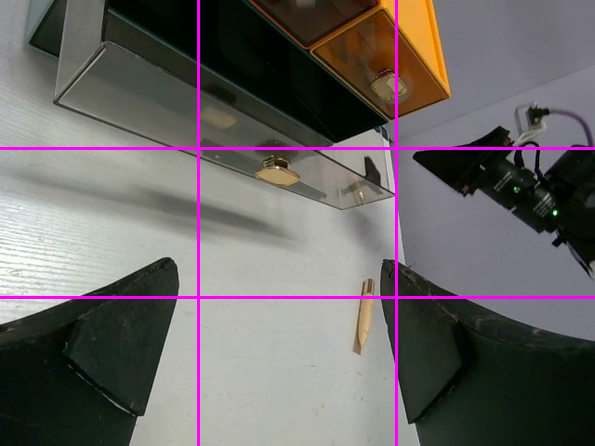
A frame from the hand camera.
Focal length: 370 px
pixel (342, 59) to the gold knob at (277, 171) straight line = 12.3cm.
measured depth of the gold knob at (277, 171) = 30.1cm.
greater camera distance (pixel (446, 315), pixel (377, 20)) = Pixel (377, 20).
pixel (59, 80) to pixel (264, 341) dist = 31.9cm.
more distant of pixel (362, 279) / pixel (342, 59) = Pixel (362, 279).
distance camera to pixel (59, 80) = 21.4cm.
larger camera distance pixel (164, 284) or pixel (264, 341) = Pixel (264, 341).
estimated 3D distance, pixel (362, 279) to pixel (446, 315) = 55.5cm.
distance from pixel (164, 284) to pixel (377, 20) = 26.6cm.
